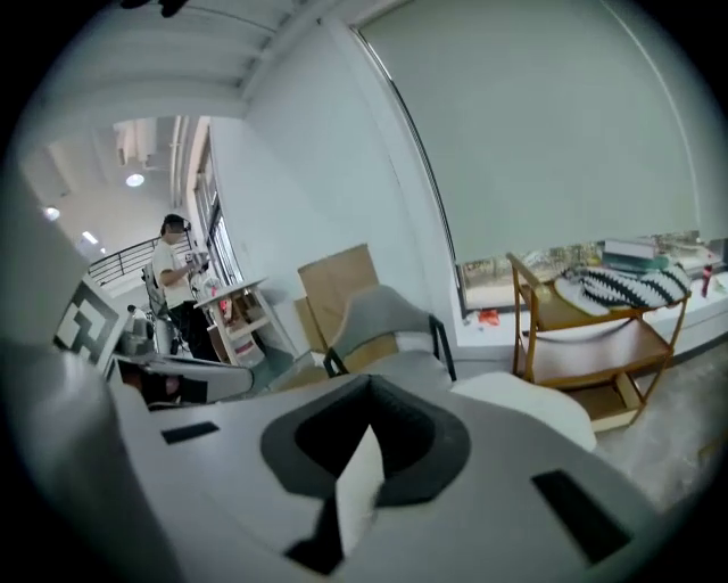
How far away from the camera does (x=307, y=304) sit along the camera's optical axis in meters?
1.333

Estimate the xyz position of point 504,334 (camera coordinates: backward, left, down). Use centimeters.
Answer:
(-72.4, -70.7, 22.9)

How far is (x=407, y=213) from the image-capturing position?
732 millimetres

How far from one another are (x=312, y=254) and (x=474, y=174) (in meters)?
1.074

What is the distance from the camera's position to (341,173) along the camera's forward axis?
2.719ft

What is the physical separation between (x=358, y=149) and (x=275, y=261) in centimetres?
115.6

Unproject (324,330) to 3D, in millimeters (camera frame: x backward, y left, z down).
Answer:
(-1337, 332, 333)

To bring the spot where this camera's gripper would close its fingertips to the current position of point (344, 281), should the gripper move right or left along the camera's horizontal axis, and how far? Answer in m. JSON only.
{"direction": "left", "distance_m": 0.128}

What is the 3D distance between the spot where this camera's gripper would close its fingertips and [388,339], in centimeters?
97.1

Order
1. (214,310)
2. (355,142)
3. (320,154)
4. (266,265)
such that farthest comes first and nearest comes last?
(266,265), (214,310), (320,154), (355,142)

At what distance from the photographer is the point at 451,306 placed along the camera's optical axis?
0.756 meters

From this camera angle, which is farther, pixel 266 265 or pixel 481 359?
pixel 266 265

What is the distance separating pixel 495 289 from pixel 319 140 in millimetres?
1382

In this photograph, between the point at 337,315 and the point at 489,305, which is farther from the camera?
the point at 337,315

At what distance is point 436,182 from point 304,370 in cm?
168.6

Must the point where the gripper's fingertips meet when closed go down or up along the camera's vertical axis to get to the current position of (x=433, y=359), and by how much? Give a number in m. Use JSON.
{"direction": "down", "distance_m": 0.266}

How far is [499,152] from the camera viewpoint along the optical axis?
54.8cm

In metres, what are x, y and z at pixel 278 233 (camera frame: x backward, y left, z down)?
(-1.300, 0.731, -0.460)

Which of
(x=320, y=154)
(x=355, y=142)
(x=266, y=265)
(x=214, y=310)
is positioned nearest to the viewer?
(x=355, y=142)

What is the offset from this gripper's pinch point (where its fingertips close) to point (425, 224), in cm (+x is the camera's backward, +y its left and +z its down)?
(-58.6, -26.5, -33.1)

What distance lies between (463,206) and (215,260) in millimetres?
5804

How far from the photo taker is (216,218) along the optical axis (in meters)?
2.913

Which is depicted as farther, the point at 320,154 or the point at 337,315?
the point at 337,315

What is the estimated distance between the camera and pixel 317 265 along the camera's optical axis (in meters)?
1.124

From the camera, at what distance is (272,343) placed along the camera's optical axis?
1.793 metres

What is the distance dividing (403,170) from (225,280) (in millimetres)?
4974

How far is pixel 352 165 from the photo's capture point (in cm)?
78.2
